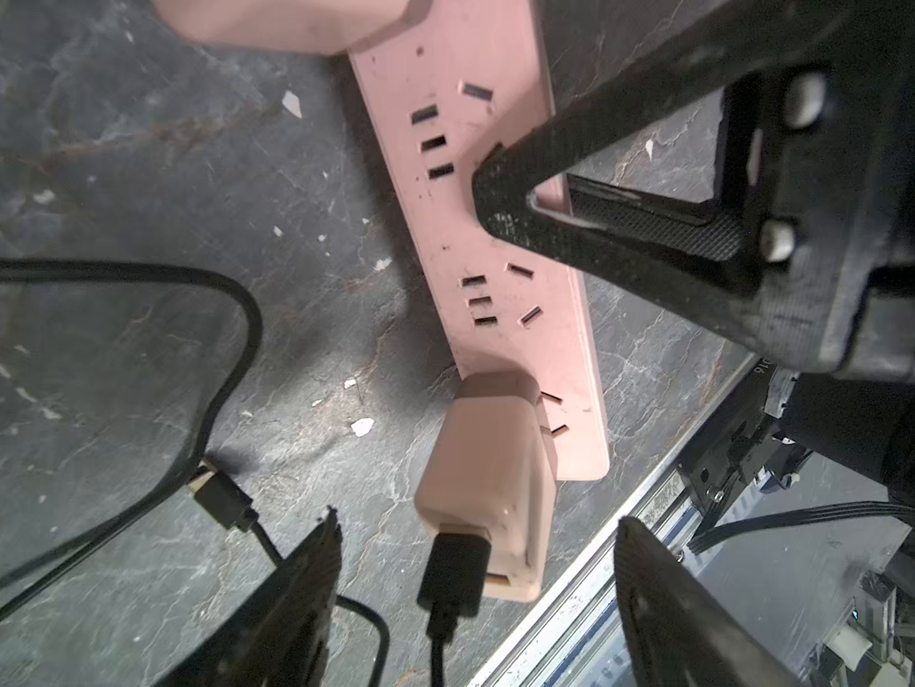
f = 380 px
If the end effector travels 1.1 inches straight along where it's pointed, does it stop short of the pink adapter at (489, 452)?

No.

Within 1.6 inches, is the end effector aimed at the pink power strip at (442, 226)?

No.

